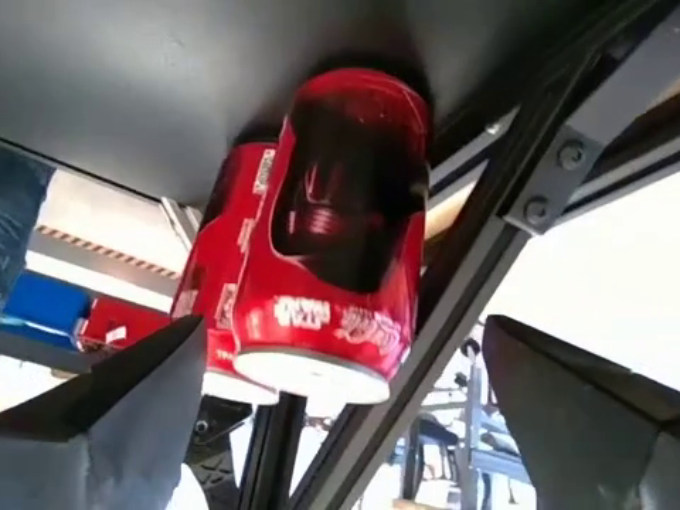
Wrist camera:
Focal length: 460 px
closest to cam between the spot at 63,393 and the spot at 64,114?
The spot at 63,393, by the look of it.
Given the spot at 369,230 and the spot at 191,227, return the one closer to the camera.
The spot at 369,230, it seems.
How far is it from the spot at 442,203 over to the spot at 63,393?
Somewhere around 21.6 cm.
